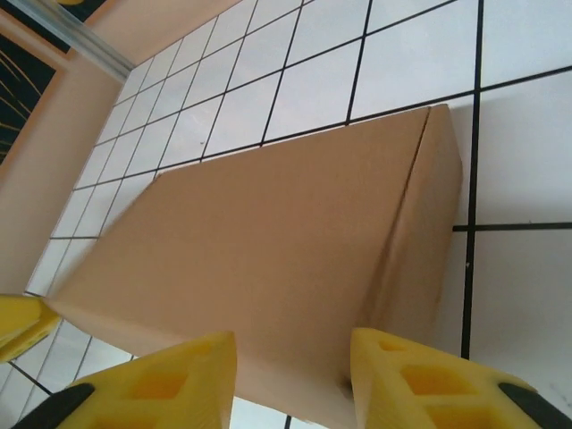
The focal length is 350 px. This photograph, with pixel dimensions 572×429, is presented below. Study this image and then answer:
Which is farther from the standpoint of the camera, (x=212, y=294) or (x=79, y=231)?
(x=79, y=231)

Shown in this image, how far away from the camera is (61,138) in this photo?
0.719m

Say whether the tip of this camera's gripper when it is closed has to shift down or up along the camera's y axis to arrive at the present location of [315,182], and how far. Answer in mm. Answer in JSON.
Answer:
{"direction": "up", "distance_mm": 53}

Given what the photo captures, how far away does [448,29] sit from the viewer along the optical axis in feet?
0.896

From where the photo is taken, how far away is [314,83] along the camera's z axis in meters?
0.350

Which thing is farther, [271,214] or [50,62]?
[50,62]

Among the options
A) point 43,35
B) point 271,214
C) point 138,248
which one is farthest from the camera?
point 43,35

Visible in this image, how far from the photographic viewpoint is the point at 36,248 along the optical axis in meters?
0.663

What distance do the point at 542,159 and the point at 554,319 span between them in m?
0.088

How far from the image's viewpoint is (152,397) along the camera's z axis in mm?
72

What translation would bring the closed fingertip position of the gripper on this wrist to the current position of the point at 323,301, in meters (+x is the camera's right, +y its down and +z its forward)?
(0.012, -0.003, 0.039)

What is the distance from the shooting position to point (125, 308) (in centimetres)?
19.8

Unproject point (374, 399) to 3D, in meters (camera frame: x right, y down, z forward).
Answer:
(0.018, 0.037, 0.071)

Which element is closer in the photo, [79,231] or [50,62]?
[79,231]

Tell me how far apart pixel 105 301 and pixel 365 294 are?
0.168 metres

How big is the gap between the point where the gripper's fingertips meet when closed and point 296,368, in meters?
0.032

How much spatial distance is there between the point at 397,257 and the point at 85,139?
79.9 cm

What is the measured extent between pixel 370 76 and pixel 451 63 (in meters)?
0.069

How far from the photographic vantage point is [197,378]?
6.5 centimetres

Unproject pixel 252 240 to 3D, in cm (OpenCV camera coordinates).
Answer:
(-1.7, 1.2, 18.0)

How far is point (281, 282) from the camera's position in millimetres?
150

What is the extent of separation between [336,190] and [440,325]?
0.311 feet

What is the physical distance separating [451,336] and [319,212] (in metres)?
0.098

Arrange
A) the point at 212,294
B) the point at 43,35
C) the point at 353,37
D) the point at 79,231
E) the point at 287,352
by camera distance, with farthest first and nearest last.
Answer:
the point at 43,35, the point at 79,231, the point at 353,37, the point at 212,294, the point at 287,352

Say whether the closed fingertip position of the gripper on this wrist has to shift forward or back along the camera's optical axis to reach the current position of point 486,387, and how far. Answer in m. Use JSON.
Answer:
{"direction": "back", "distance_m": 0.032}

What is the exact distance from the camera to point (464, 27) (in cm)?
26.5

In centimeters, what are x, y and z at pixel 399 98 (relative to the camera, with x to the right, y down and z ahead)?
(8.9, -9.3, 27.5)
